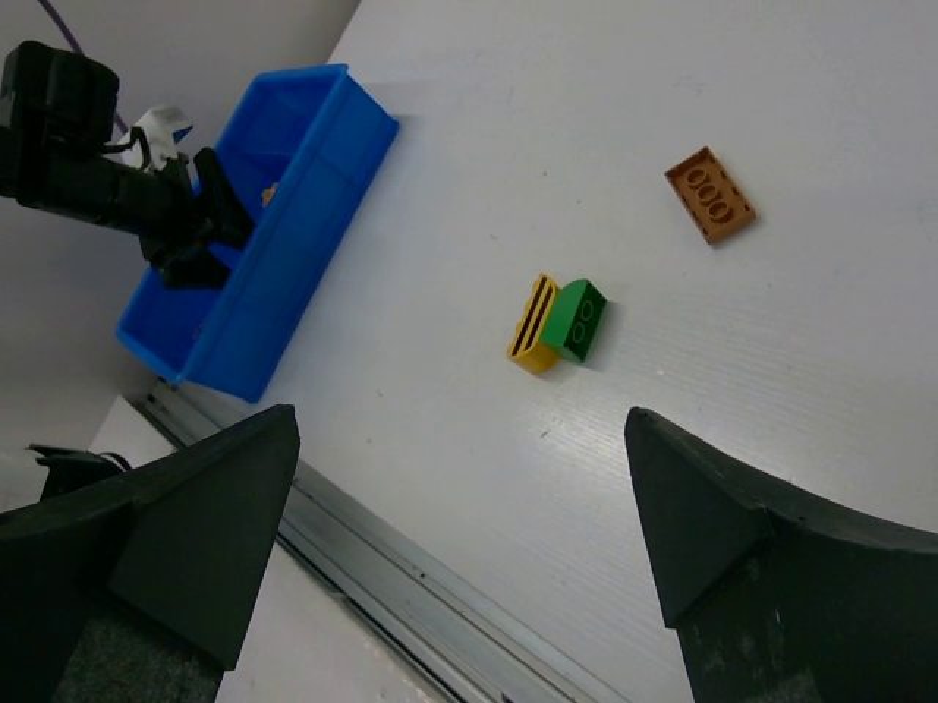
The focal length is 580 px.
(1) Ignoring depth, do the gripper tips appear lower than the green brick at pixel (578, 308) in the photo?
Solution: Yes.
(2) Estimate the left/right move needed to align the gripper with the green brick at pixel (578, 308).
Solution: Right by 6.6 cm.
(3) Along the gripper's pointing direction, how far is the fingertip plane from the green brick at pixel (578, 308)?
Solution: About 17.3 cm.
